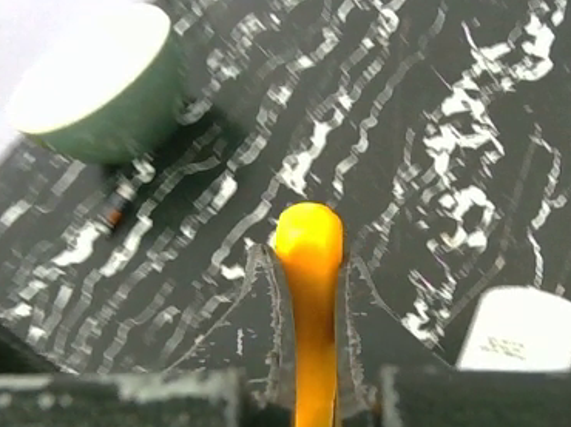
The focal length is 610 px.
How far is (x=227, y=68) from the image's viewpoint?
0.559 m

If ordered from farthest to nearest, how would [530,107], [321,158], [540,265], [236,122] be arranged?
[236,122], [321,158], [530,107], [540,265]

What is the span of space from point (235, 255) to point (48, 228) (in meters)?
0.211

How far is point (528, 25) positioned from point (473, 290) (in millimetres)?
213

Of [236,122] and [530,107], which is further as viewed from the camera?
[236,122]

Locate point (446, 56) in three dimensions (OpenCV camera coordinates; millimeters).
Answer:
(115, -113, 422)

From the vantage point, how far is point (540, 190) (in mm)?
312

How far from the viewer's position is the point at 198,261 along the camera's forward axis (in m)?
0.407

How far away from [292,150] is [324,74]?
83 mm

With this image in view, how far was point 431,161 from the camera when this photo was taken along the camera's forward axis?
0.364m

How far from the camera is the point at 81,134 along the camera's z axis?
18.66 inches

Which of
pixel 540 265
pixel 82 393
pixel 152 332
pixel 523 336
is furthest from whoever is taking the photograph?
pixel 152 332

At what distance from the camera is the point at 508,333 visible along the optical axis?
24.9cm

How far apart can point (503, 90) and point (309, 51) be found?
194 mm

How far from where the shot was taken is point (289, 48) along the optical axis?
0.531 m

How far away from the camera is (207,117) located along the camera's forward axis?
520 millimetres

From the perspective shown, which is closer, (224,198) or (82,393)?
(82,393)

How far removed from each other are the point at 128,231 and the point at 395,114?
0.217 metres

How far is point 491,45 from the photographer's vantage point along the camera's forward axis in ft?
1.332

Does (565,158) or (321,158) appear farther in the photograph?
(321,158)

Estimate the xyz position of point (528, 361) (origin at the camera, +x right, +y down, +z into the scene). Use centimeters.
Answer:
(9.8, 6.0, 23.8)

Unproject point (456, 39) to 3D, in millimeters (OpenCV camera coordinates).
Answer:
(125, -128, 430)

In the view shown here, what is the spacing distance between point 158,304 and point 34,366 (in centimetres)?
17.9
